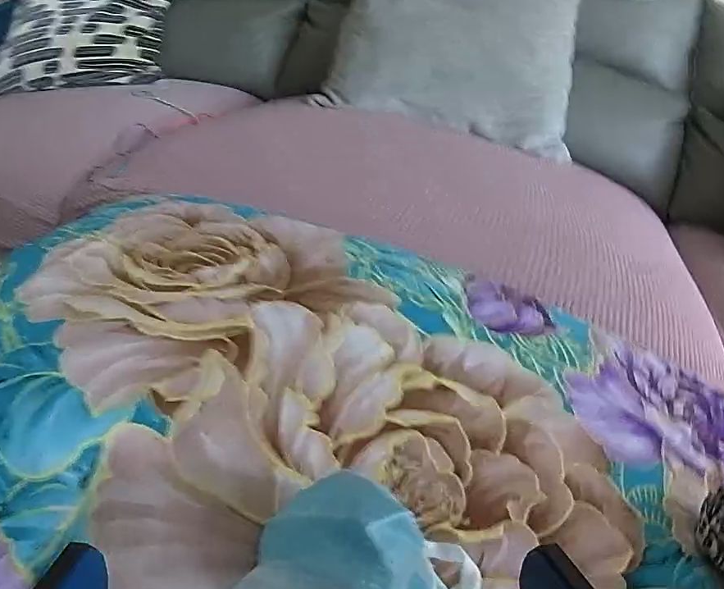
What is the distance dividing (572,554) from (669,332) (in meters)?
0.289

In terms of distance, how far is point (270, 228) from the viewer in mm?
395

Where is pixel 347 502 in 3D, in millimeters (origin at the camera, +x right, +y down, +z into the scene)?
(-4, 62, 142)

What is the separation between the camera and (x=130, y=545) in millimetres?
166

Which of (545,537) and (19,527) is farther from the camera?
(545,537)

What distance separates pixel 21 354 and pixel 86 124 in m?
0.568

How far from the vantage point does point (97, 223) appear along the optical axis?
37.2 cm

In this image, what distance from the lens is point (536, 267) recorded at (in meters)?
0.434

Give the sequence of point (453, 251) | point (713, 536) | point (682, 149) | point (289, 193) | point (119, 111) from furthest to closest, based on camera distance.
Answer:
point (682, 149) > point (119, 111) > point (289, 193) > point (453, 251) > point (713, 536)

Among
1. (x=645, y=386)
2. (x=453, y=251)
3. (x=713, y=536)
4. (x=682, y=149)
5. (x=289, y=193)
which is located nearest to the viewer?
(x=713, y=536)

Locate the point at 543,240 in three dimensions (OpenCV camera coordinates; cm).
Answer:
(17.9, -5.9, 47.8)

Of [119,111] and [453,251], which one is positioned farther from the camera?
[119,111]

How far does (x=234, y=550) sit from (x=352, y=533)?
0.071 m

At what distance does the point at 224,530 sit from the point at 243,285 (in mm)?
171

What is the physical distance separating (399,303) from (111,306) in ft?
0.600

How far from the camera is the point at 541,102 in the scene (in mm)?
733

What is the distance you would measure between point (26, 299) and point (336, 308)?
203 mm

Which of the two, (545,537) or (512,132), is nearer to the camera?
(545,537)

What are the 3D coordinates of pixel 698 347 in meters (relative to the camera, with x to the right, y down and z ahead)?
(0.323, 0.030, 0.403)

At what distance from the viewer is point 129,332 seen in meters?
0.261

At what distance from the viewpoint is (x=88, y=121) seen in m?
0.666

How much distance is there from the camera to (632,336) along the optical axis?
379 millimetres

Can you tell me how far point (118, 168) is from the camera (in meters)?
0.548
